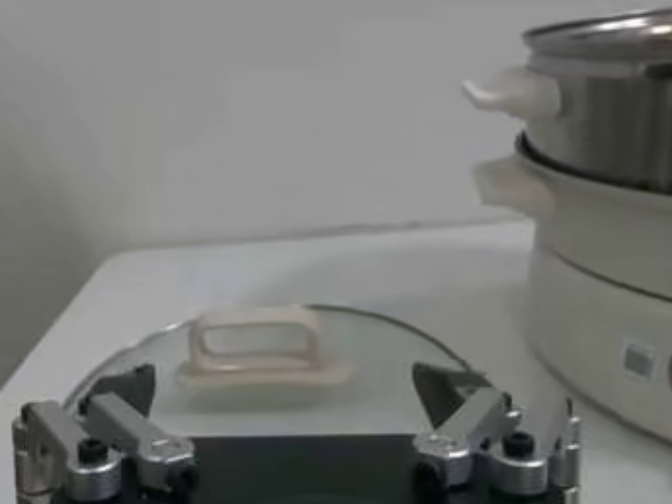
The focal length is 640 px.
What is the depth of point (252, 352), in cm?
43.6
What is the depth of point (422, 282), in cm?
59.5
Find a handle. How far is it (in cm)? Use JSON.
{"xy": [516, 92], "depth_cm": 37.4}
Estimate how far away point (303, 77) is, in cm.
69.7
